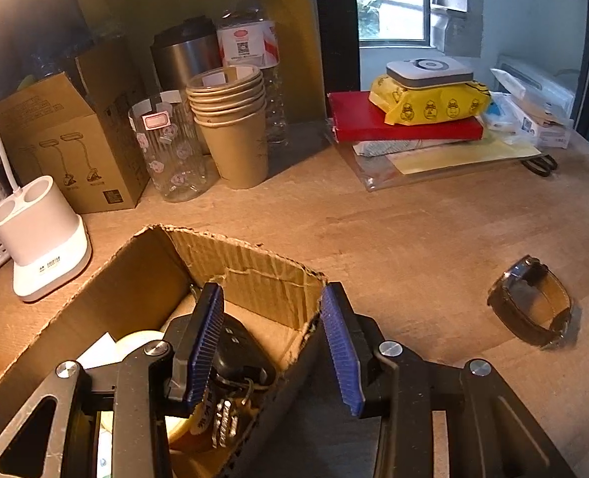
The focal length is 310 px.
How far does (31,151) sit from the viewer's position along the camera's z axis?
24.0 centimetres

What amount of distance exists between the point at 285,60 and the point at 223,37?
0.086 meters

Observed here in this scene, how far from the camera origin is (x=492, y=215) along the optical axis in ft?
0.815

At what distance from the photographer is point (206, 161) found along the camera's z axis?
0.318m

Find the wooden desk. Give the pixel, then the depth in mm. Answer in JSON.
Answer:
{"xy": [402, 242], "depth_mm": 244}

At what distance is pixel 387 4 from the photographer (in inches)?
69.00

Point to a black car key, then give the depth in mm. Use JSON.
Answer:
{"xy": [237, 352], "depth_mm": 141}

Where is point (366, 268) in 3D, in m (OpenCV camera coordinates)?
(0.055, 0.023, 0.232)

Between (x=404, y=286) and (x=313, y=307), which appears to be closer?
(x=313, y=307)

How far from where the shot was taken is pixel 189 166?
28.8 centimetres

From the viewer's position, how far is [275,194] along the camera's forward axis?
304mm

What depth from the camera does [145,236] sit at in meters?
0.183

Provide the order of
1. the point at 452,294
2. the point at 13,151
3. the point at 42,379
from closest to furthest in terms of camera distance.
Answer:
the point at 42,379 → the point at 452,294 → the point at 13,151

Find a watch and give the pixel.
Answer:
(532, 307)

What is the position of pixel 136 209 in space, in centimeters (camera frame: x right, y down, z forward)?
(-17.5, -3.0, 31.0)

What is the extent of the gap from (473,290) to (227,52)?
313mm

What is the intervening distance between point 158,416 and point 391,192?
27.5 cm

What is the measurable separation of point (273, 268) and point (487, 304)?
0.150 m

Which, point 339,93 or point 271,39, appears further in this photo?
point 339,93

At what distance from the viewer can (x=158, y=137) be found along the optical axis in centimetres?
24.9
